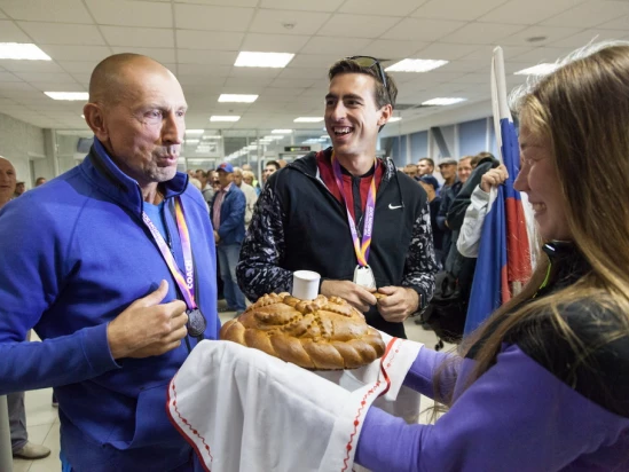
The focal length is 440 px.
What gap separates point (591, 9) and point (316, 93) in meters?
5.41

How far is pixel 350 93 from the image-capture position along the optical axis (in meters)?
1.59

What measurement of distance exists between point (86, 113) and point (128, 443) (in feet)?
2.60

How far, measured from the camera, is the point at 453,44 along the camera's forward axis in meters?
6.57

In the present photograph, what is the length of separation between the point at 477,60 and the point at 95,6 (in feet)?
19.3

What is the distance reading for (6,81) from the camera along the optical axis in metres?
7.64

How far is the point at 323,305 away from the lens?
0.96m

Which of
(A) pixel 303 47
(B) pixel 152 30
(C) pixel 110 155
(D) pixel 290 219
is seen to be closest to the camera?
(C) pixel 110 155

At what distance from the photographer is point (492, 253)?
6.77 ft

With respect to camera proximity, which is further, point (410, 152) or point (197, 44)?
point (410, 152)

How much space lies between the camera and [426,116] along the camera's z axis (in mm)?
14243

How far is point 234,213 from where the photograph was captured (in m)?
5.29

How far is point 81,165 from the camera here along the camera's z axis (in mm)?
1094

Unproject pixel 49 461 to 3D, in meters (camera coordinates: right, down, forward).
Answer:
(-1.63, 1.38, 2.66)

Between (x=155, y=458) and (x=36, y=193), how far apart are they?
2.20 feet

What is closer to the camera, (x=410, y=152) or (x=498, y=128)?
(x=498, y=128)

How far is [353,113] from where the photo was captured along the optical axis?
159 centimetres

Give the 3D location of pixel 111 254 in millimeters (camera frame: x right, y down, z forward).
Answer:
(-458, 43, 982)

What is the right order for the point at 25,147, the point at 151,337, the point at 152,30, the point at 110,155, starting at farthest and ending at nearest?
the point at 25,147 > the point at 152,30 > the point at 110,155 > the point at 151,337

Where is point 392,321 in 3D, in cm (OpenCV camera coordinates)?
(26, 28, 147)

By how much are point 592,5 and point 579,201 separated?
601 centimetres

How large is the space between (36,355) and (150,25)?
5408 mm

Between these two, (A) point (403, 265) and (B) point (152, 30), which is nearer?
(A) point (403, 265)
